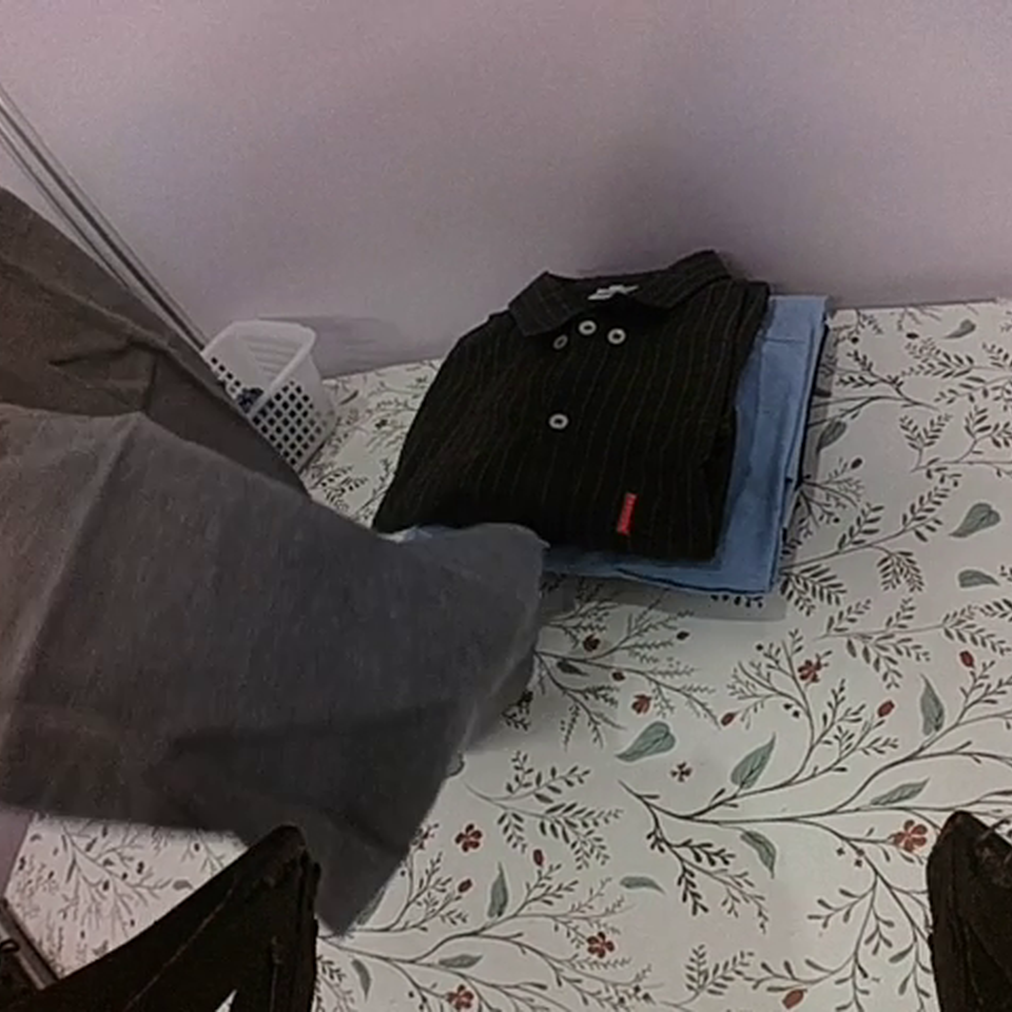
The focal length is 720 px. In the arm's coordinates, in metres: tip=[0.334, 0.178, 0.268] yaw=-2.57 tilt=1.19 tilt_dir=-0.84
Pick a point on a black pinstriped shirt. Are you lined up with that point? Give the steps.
Black pinstriped shirt: pixel (574, 420)
Where the gripper would land if it went straight down: (831, 957)
Offset right in the picture ~ -0.089 m
Offset up in the picture ~ 0.298 m
Picture right, in the arm's axes = (cos(yaw), sin(yaw)) = (cos(-2.57), sin(-2.57)) = (-0.841, -0.541)
Picture up, in the arm's axes = (-sin(yaw), cos(yaw)) = (0.541, -0.841)
Move = offset right * picture right + offset up * picture up = -0.089 * (-0.841, -0.541) + 0.298 * (0.541, -0.841) = (0.236, -0.202) m
Goal = tip + move = (0.334, 0.178) + (0.236, -0.202) = (0.570, -0.024) m
Distance to move = sqrt(0.236**2 + (-0.202)**2) = 0.311 m
Lined up (within 0.02 m)? 0.311 >= 0.02, so no
